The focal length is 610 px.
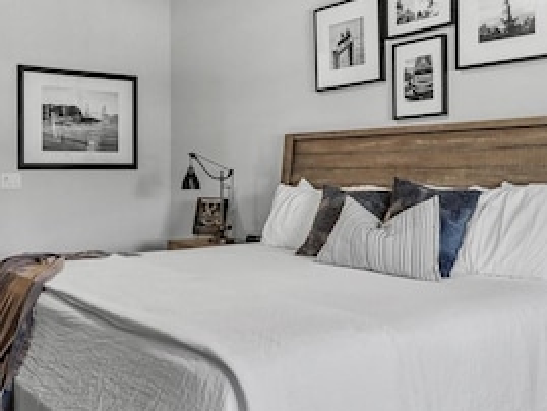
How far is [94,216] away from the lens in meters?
4.90

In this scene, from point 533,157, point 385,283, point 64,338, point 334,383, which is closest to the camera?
point 334,383

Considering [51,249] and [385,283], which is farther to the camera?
[51,249]

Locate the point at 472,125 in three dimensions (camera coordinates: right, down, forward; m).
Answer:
(0.97, -0.41, 3.23)

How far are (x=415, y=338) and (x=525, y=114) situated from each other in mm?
1800

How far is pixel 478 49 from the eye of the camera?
3.28 m

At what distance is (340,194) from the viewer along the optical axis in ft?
10.9

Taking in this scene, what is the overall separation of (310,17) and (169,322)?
2.97 metres

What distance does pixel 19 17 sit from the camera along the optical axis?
4416mm

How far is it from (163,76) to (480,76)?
9.47 feet

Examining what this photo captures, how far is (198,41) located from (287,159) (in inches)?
61.4

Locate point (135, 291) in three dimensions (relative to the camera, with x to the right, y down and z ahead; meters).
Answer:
(-0.48, 0.29, 2.04)

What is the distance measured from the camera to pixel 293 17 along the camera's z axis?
13.9 ft

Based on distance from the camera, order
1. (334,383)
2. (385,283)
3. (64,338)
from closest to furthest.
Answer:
(334,383), (64,338), (385,283)

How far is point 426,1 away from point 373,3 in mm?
346

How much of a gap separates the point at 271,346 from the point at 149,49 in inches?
166

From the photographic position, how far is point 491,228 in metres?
2.75

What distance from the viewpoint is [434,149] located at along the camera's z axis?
3389 mm

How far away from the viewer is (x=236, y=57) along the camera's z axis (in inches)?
184

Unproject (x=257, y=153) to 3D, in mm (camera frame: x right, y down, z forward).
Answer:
(-143, -385, 4533)

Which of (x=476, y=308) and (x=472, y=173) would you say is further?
(x=472, y=173)

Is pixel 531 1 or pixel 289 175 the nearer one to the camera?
pixel 531 1

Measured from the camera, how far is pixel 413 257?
2.58 meters
